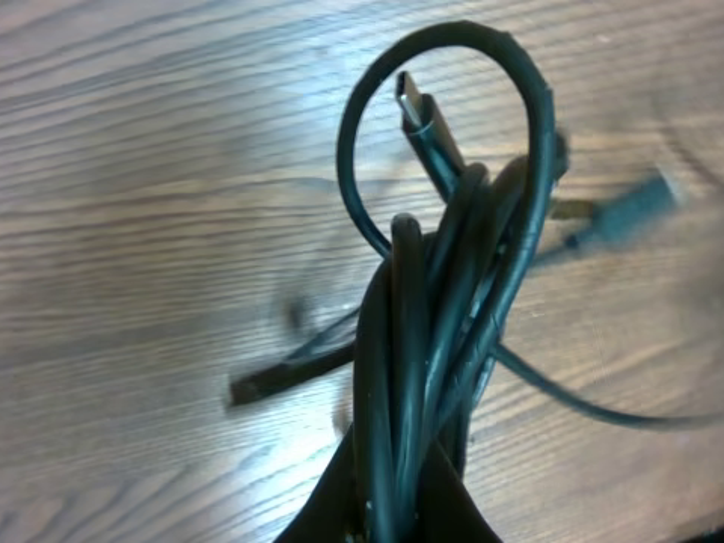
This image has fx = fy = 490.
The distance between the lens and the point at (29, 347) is 26.9 cm.
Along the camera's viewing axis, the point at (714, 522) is 41.5 cm out.
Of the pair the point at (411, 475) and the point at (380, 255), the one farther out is the point at (380, 255).
